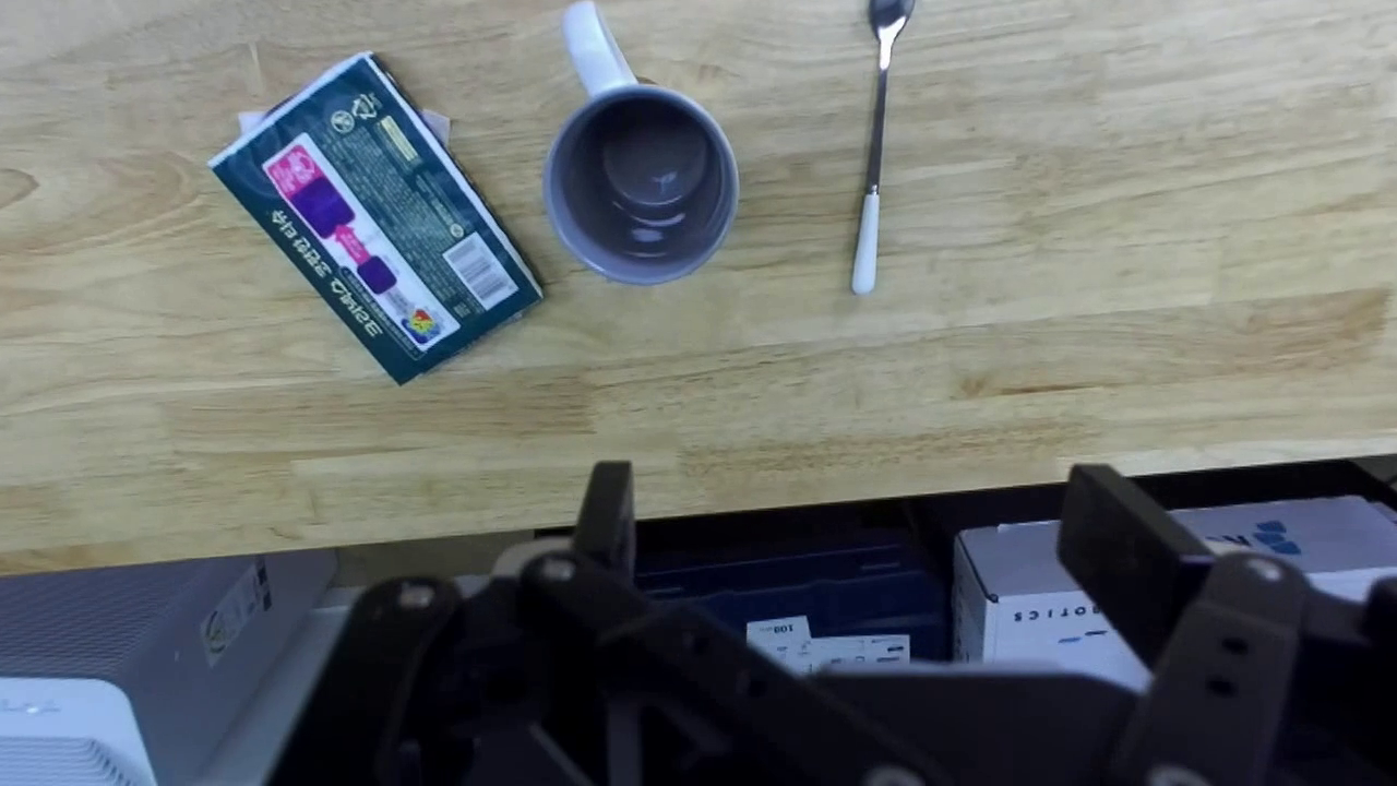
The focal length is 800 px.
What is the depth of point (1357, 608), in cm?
11.3
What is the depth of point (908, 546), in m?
0.895
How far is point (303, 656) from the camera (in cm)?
129.0
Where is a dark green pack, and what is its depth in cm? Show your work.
Pixel: (377, 217)
Endpoints: (308, 280), (456, 163)
Span in pixels = √((456 - 308)² + (280 - 163)²) = 189 px
True span ≈ 11.0 cm
Distance = focal length × true span / span in pixels = 800 × 11.0 / 189 = 46.6 cm
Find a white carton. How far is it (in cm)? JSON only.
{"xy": [1025, 596], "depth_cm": 75.7}
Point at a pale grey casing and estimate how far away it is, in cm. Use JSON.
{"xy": [109, 633], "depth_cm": 96.6}
